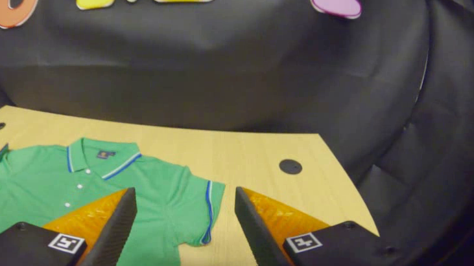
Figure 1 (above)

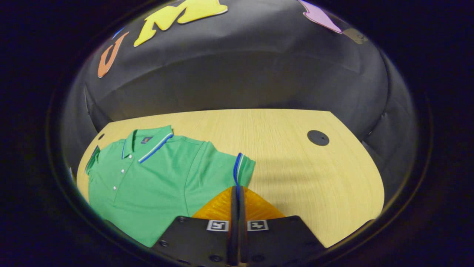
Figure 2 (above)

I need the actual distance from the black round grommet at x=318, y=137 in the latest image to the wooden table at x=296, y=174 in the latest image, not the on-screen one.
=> 12 cm
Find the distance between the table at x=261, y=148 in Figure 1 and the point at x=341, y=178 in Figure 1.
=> 22 cm
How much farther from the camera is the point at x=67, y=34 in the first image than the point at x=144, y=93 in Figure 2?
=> 4 cm
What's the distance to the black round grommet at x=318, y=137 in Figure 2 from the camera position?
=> 21 cm
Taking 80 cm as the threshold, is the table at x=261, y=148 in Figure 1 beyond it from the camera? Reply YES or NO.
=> NO
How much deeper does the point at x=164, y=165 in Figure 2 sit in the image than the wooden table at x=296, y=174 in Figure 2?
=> 3 cm
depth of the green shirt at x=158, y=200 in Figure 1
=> 32 cm
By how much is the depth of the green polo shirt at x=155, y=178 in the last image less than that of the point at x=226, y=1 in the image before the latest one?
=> 21 cm
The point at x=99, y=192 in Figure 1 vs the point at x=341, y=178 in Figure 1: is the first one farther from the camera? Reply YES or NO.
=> NO
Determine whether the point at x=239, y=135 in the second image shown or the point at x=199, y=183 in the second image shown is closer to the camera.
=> the point at x=199, y=183 in the second image shown
